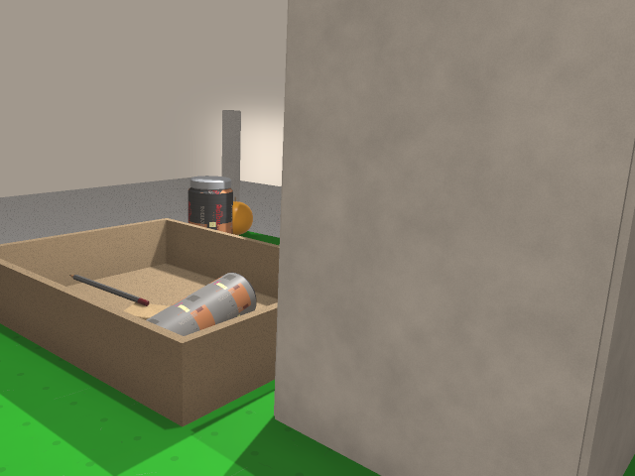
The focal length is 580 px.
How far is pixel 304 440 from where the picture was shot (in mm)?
468

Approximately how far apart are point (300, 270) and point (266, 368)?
0.485 feet

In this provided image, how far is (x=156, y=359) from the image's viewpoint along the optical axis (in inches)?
19.17

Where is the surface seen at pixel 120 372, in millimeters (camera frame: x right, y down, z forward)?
(-180, 123, 525)

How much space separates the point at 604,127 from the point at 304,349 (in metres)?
0.272

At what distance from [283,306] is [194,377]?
3.78 inches

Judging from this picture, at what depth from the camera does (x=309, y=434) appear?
473mm

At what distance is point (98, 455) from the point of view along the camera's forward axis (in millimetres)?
435

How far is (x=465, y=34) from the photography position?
13.31 inches

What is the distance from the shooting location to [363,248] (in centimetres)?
40.9

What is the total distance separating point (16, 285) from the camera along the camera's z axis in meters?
0.628

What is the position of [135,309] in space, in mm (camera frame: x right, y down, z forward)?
(-211, 84, 666)

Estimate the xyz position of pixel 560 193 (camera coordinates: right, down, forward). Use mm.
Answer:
(133, -24, 317)

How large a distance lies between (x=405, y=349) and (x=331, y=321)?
6.5cm

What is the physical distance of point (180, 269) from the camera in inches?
35.56

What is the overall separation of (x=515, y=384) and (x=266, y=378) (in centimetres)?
27.2

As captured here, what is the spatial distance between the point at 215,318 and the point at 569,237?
371 mm

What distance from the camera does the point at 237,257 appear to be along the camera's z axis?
828 millimetres
